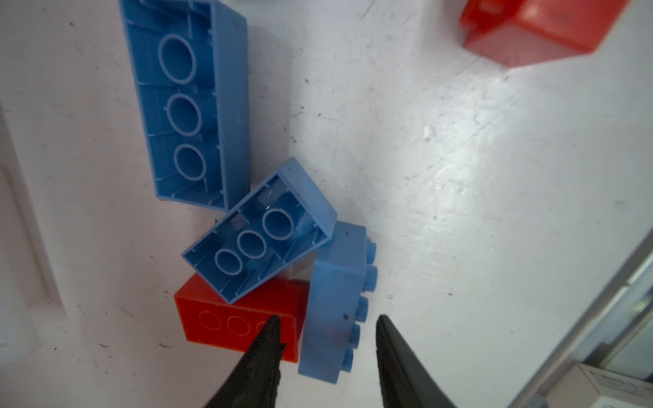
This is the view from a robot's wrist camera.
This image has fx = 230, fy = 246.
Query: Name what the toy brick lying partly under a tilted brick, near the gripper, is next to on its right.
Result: A blue brick on its side
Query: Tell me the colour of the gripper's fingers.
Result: The gripper's fingers are black.
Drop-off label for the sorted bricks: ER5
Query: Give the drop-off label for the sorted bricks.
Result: The drop-off label for the sorted bricks is ER5.
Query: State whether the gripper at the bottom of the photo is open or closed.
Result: Open
Query: What's the depth of the red brick @ column 226, row 318 in this frame? In millimeters, please. Number only.
Result: 117
Query: What distance is the spot at column 369, row 294 from the camera at? In millimeters, please. Number only.
Result: 124
